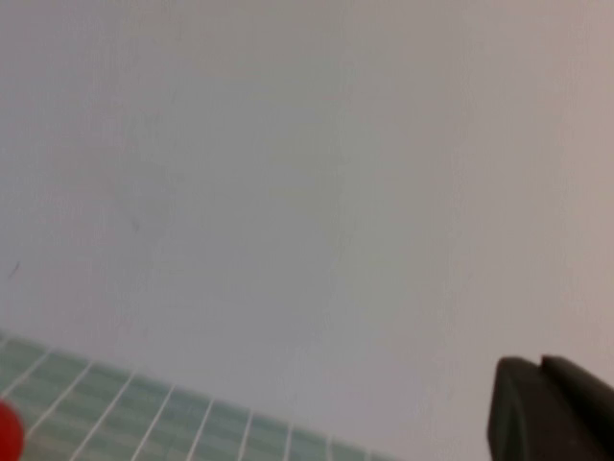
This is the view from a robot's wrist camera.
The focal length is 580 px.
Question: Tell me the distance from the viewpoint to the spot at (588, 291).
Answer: 58.9 centimetres.

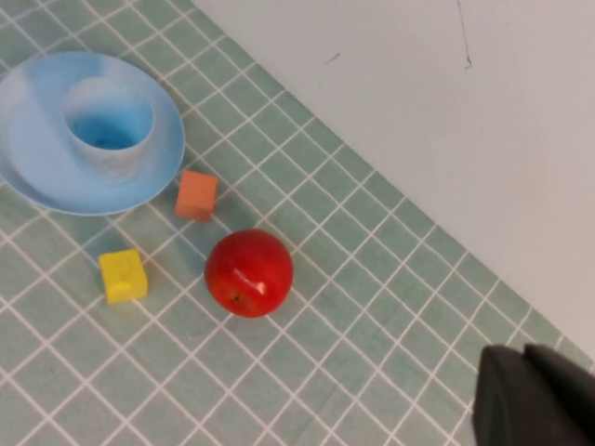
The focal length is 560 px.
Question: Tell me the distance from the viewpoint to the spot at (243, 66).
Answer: 66.1 centimetres.

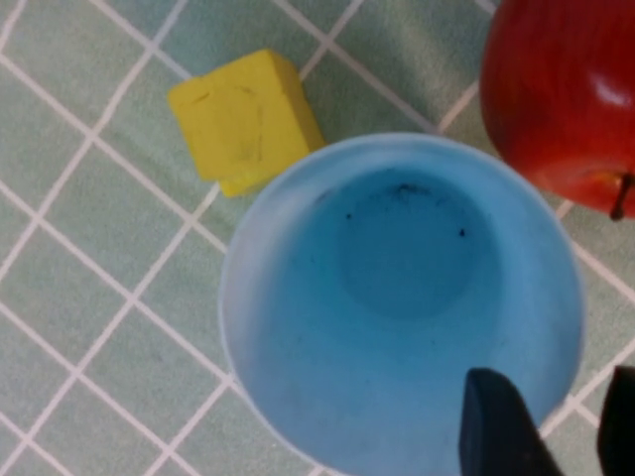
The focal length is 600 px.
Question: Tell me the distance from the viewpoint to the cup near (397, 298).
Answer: 21.8 centimetres.

